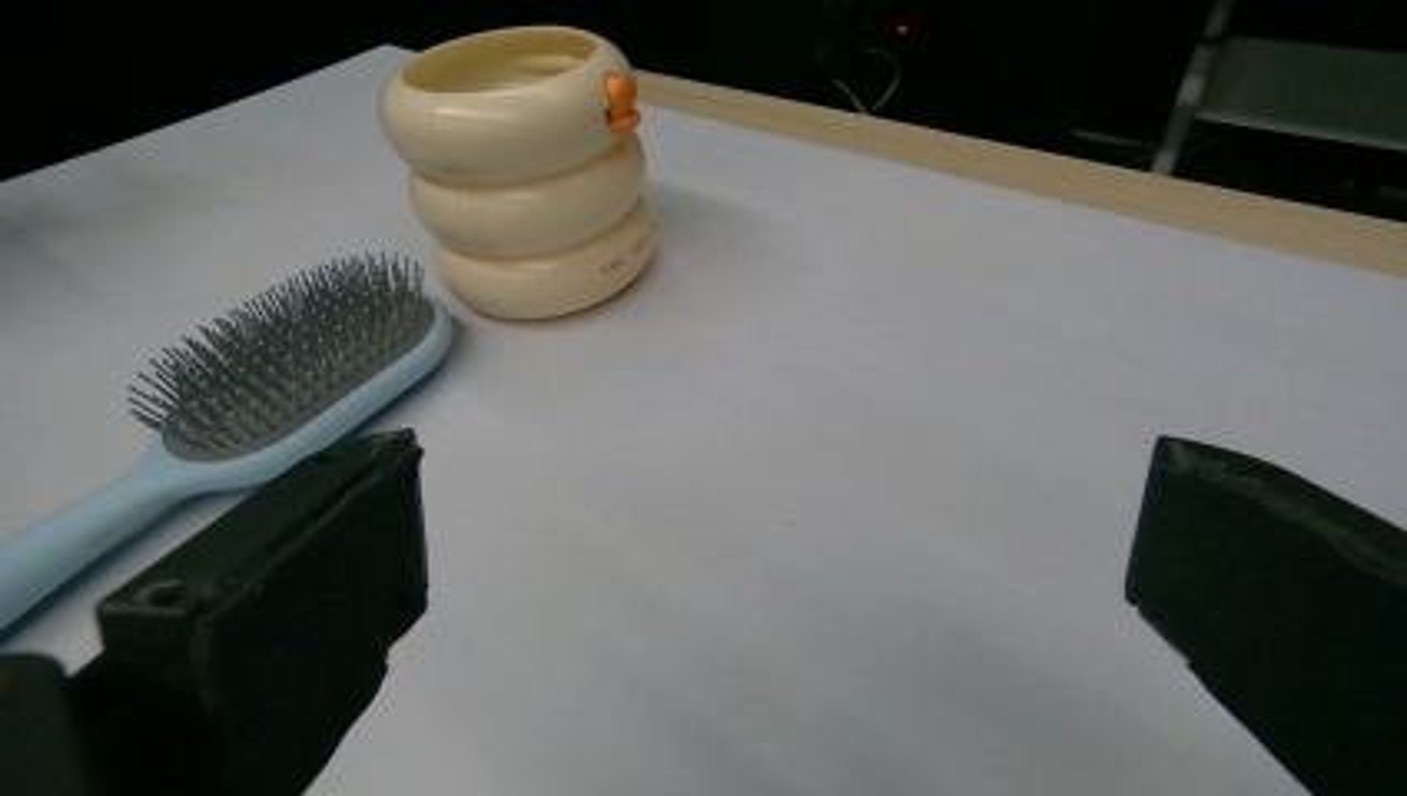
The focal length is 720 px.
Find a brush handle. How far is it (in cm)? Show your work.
Position in the image: (51, 552)
Edges: (62, 509), (97, 558)
Size in the image = √((97 − 62)² + (558 − 509)²) = 60 px
Actual size ≈ 2.0 cm
Depth = focal length × actual size ÷ size in the image = 720 × 2.0 ÷ 60 = 24.0 cm
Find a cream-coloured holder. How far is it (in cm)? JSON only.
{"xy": [509, 117], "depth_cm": 26.1}
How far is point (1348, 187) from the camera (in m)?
1.513
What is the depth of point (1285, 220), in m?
0.359
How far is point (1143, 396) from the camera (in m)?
0.253
